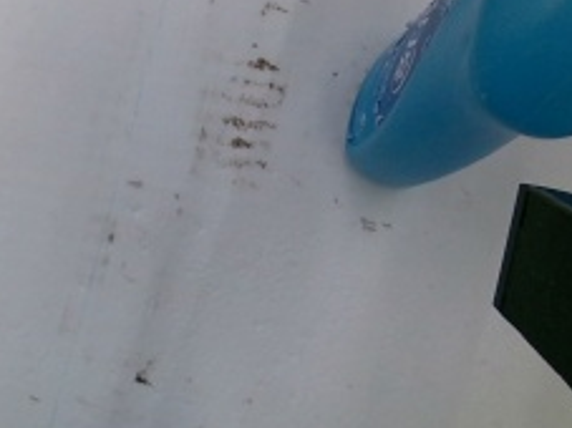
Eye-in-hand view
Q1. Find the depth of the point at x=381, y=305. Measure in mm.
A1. approximately 298 mm

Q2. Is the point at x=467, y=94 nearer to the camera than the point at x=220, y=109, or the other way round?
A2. the point at x=467, y=94

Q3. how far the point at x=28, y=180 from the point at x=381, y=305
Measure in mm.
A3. approximately 199 mm

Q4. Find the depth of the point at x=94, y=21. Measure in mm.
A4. approximately 286 mm

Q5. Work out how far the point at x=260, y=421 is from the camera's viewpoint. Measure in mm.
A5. approximately 287 mm

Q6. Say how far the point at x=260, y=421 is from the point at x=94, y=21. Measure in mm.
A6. approximately 233 mm

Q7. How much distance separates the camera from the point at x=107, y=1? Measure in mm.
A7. approximately 287 mm

